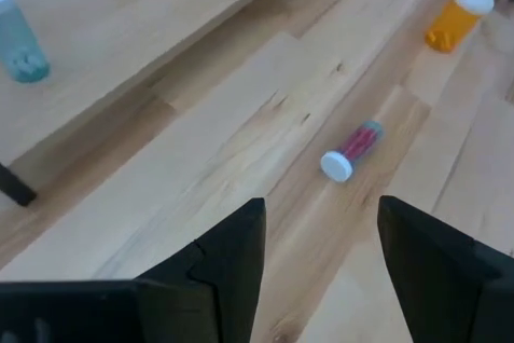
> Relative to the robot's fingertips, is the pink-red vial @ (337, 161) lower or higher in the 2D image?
Higher.
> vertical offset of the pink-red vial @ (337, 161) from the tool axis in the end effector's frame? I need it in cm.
Down by 4.6cm.
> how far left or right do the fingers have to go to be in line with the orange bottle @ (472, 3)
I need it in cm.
Right by 17.9cm.
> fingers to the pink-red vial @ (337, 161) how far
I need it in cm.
~17.1cm.
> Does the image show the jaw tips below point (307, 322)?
No.
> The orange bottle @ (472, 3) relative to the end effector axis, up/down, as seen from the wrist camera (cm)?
Up by 7.8cm.
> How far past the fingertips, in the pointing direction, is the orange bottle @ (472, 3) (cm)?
~29.5cm.
